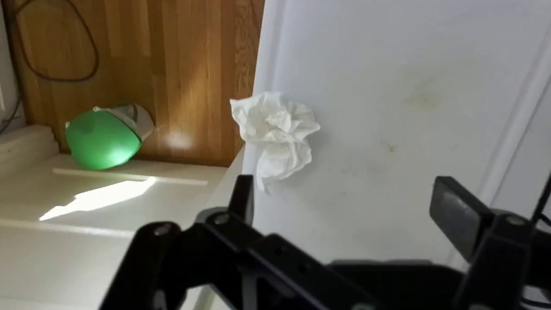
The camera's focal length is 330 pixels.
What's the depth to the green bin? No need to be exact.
~126 cm
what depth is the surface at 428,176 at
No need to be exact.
~37 cm
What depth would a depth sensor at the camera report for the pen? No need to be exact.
I can't tell, because I don't see any pen.
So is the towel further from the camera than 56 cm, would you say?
no
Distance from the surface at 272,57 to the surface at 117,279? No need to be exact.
~29 cm
